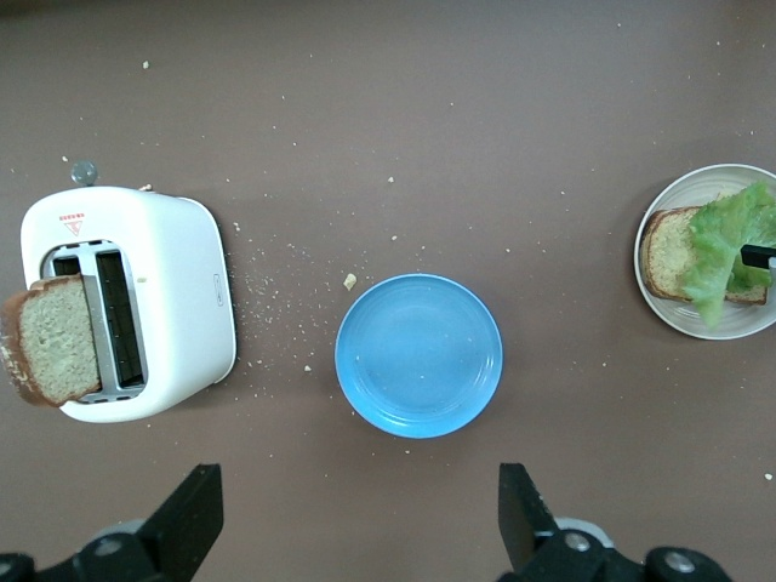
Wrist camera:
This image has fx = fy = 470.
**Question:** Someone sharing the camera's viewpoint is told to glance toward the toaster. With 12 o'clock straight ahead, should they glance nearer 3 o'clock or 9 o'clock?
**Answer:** 9 o'clock

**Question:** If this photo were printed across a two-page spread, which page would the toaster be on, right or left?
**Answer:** left

